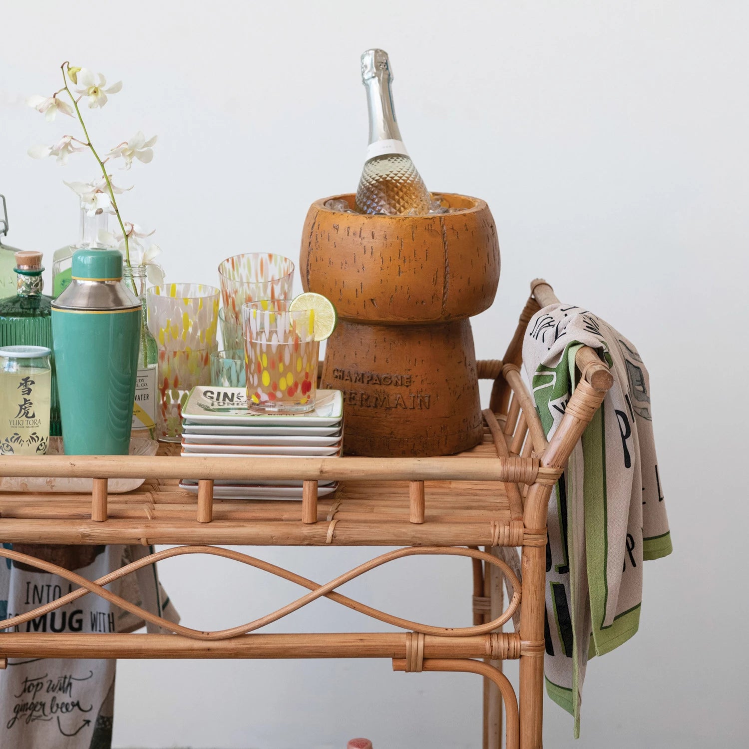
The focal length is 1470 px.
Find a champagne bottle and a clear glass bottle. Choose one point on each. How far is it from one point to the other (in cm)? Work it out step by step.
Champagne bottle: at (387, 150), depth ≈ 167.9 cm
Clear glass bottle: at (144, 358), depth ≈ 165.3 cm
Offset across the image ≈ 36.3 cm
Depth offset = 167.9 - 165.3 = 2.6 cm
Straight-line distance = √(offset across the image² + depth offset²) = √(36.3² + 2.6²) = 36.4 cm
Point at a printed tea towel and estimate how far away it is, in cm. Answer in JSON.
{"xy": [594, 499], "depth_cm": 149.8}
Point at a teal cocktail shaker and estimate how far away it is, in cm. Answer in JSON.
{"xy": [97, 354], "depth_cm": 151.0}
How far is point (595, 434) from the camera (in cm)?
149.6
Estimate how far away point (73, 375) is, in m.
1.518
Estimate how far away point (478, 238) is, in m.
1.611
